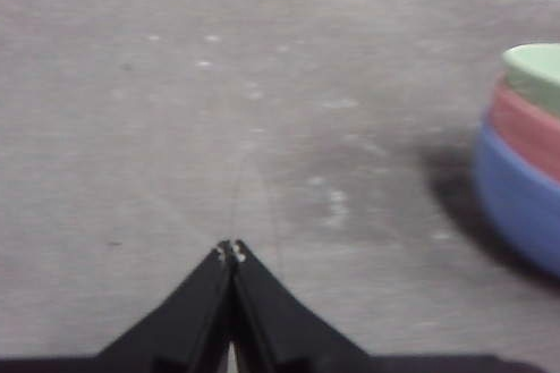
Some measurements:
To move the blue bowl seen at column 537, row 212 away from the middle of the image, do I slide it right or left?
Answer:
Right.
To reach the green bowl seen at column 558, row 85 from the image centre, should the gripper move towards or away from the image's left edge?
Answer:
Away from.
